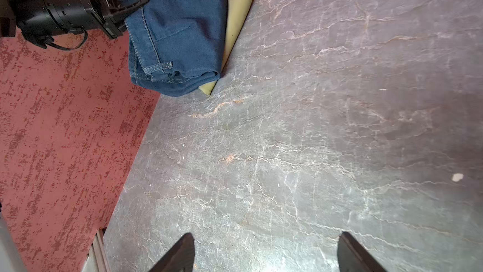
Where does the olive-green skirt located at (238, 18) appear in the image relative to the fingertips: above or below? above
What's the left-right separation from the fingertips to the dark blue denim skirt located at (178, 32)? 180 mm to the left
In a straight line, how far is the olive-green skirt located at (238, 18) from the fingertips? 416 mm
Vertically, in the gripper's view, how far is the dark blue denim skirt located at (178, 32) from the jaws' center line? 98 mm up
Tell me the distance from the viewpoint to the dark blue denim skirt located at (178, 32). 389 mm
